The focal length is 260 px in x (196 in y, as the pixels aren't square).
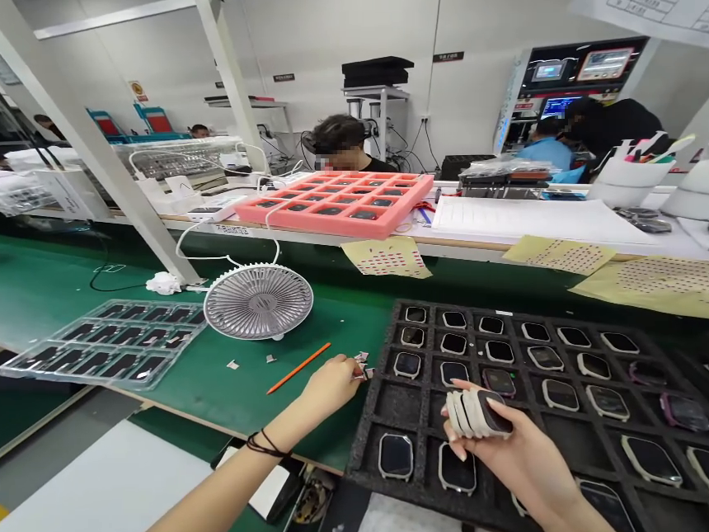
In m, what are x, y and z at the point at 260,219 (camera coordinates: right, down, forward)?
(-0.180, -0.119, 0.502)

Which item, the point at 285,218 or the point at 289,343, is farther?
the point at 289,343

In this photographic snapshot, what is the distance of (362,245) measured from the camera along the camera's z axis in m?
0.477

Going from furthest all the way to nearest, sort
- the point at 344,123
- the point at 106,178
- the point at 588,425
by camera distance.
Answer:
the point at 344,123 > the point at 106,178 > the point at 588,425

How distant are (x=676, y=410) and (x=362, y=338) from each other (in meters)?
0.449

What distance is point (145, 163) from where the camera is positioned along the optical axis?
2.212ft

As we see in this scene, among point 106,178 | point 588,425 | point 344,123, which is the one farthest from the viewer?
point 344,123

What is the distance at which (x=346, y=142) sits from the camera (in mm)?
969

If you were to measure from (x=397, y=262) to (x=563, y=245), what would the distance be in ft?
0.803

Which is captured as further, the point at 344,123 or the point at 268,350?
the point at 344,123

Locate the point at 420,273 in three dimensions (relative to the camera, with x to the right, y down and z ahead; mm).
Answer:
(124, 17, 495)

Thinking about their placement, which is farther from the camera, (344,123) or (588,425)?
(344,123)

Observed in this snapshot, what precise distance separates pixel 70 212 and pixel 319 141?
2.716ft

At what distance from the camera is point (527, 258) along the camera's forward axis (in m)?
0.391

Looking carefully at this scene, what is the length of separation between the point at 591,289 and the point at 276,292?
50.6 cm

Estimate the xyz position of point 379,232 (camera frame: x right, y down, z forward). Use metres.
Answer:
(0.039, -0.068, 0.405)

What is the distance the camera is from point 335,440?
1.215 feet

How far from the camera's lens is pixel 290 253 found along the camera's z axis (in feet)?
3.753

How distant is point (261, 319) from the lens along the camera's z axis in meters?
0.441

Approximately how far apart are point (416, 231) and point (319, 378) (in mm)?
325

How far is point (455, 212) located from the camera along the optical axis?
1.606 ft

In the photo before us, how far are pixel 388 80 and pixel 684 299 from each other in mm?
2601

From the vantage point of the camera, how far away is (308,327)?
55.8cm
